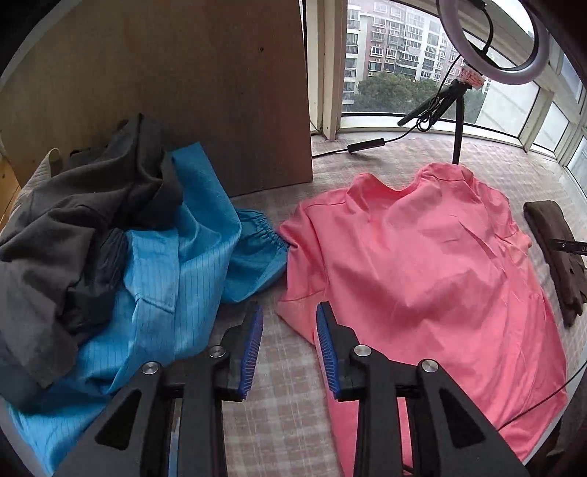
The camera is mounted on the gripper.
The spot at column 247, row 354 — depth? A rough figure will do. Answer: 8 cm.
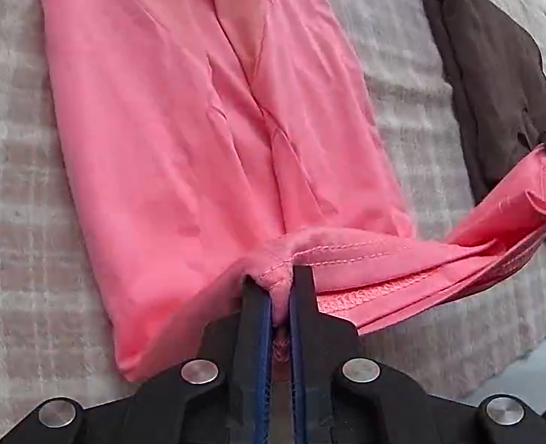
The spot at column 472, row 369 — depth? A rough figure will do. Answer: 35 cm.
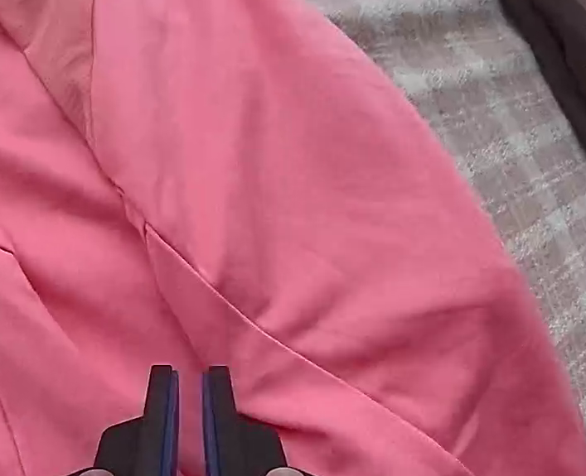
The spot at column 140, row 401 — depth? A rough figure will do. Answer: 13 cm.
